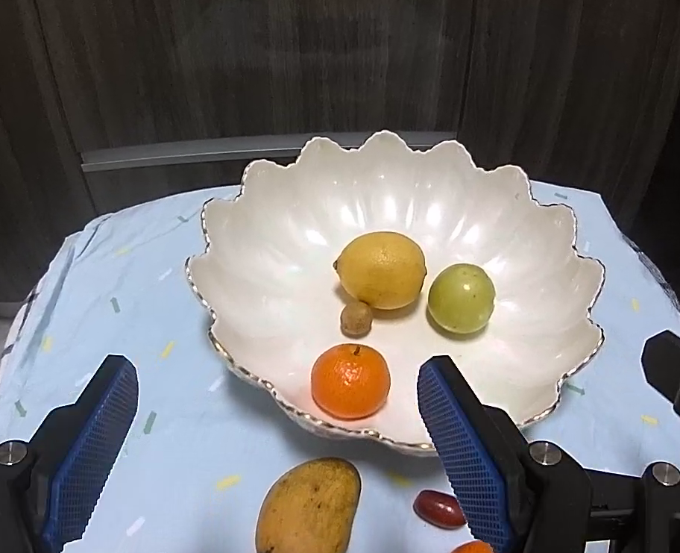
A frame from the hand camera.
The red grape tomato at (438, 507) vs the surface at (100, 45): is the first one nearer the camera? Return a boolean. True
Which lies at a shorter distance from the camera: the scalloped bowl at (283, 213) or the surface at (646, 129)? the scalloped bowl at (283, 213)
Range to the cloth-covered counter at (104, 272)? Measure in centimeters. Its depth is about 35.5 cm.
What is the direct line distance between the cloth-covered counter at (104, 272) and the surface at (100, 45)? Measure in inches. approx 14.0 in
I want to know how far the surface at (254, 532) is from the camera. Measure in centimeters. Somewhere near 22.6 cm.
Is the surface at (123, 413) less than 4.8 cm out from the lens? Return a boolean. False
